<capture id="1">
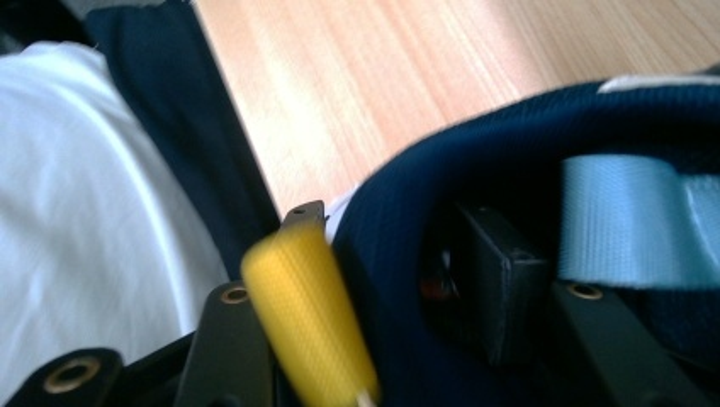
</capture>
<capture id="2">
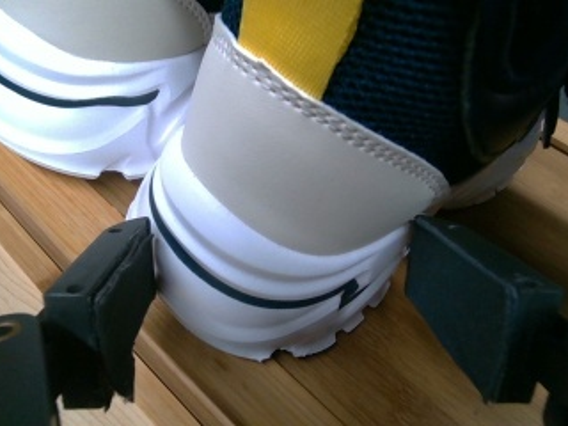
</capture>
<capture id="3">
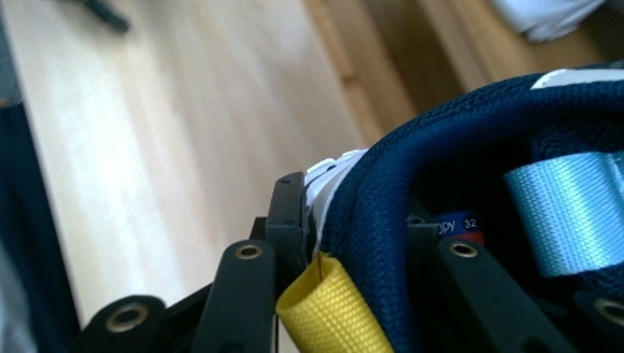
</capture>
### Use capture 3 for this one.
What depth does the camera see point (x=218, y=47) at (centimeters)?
36.1

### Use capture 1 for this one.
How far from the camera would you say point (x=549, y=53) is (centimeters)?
15.9

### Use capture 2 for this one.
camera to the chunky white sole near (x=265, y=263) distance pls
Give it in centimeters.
9.9

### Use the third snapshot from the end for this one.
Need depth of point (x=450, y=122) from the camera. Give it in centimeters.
16.1

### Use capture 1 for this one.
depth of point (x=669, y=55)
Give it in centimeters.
15.0

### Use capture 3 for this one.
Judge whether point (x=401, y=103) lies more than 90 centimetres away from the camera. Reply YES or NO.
NO

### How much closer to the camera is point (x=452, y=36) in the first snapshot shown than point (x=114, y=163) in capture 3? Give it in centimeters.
13.9

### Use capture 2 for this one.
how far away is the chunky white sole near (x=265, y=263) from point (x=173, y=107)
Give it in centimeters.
6.6

